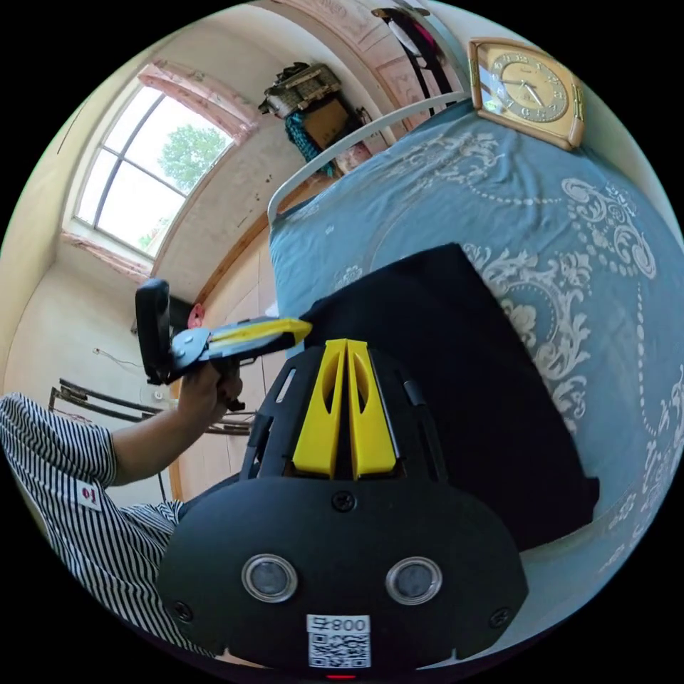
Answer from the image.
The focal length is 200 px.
Between the spot at pixel (257, 291) and the spot at pixel (219, 284), which is nearer the lens?
=> The spot at pixel (257, 291).
What's the distance to the spot at pixel (214, 318) from the camera position, in meters?
=> 2.80 metres, roughly.
So is the spot at pixel (239, 285) further from the camera than 1 metre, would you say?
=> Yes
Tell me the distance from the viewpoint to the spot at pixel (492, 255). (in meters)
=> It's roughly 0.26 metres from the lens.
Tell me how far into the scene the spot at pixel (234, 455) sits, measured from the camera. (in meters)
=> Roughly 1.58 metres.
how far away is the spot at pixel (239, 285) from the spot at pixel (219, 284)
(in meters)
=> It comes to 1.08 metres.
What's the camera depth reading for the spot at pixel (303, 249), in meters?
=> Depth: 0.55 metres.
